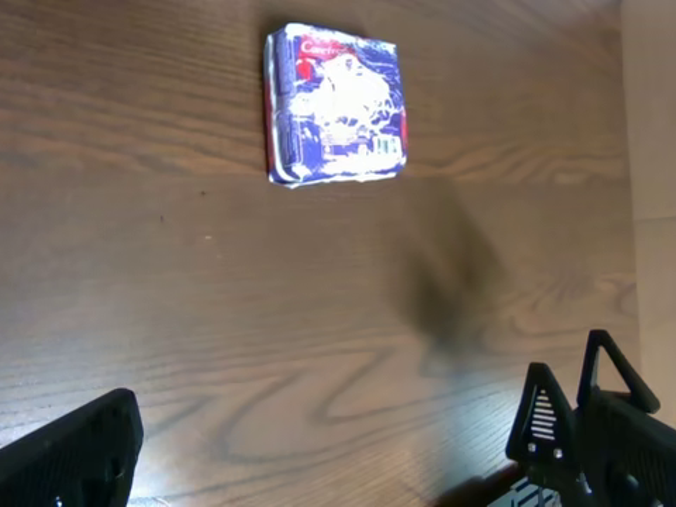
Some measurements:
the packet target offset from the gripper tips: 1.7 cm left, 2.0 cm up, 31.4 cm forward
